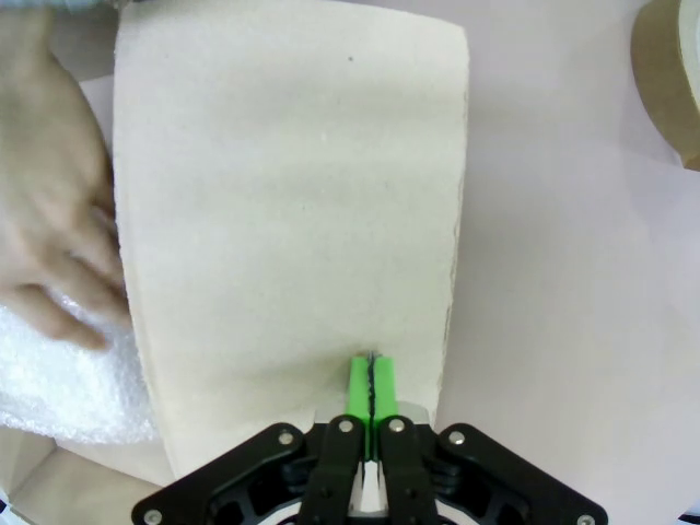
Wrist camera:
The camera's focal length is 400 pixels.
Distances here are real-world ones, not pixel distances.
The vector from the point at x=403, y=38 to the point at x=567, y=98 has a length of 0.12 m.
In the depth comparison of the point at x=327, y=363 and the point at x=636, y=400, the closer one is the point at x=327, y=363.
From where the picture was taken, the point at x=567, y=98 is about 0.17 m away.
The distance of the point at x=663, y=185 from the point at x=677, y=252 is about 0.05 m.
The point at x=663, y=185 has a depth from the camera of 0.18 m.
